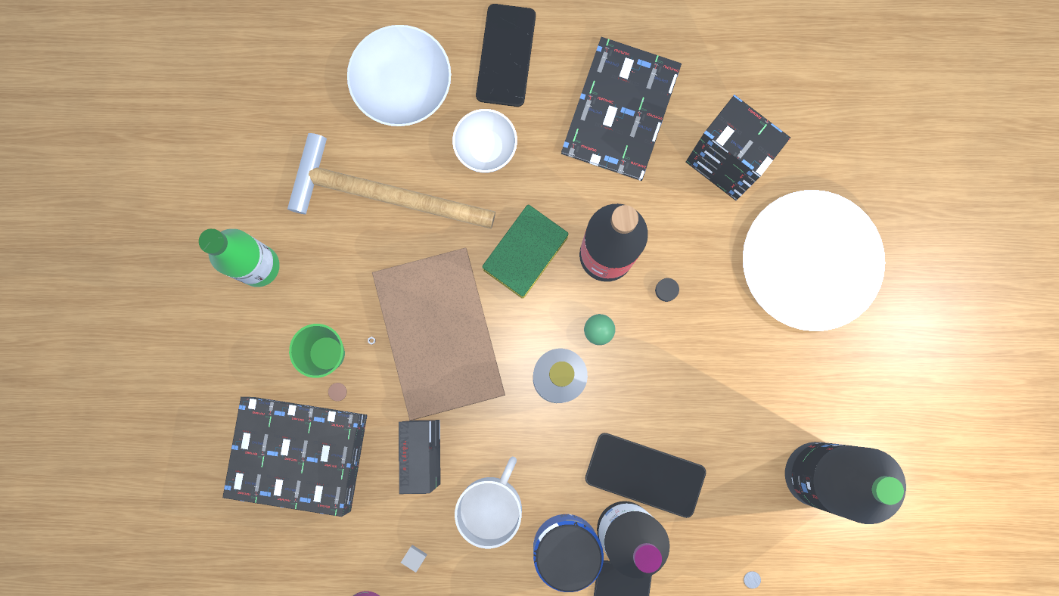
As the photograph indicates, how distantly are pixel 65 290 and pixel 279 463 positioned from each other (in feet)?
1.326

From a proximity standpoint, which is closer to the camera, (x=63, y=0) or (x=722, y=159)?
(x=722, y=159)

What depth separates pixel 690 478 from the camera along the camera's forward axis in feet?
4.986

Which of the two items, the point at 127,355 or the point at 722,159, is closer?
the point at 722,159

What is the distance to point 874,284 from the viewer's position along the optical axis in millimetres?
1536

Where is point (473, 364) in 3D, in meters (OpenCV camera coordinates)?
(-0.077, 0.090, 1.519)

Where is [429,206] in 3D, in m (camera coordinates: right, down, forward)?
(-0.138, -0.126, 1.540)

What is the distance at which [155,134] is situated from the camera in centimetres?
157.5

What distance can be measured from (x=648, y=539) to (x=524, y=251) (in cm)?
44.2

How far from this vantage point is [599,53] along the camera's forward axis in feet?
5.158

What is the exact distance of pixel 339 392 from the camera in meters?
1.537

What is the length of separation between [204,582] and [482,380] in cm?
46.6

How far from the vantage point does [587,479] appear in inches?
59.82

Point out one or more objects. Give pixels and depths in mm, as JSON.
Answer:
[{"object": "ball", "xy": [599, 329], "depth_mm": 1505}, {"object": "box", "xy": [438, 333], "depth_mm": 1523}]

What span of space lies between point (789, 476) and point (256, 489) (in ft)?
2.315

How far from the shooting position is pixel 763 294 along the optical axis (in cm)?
153.7

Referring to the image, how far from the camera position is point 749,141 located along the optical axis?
1402 mm

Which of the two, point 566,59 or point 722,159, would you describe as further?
point 566,59
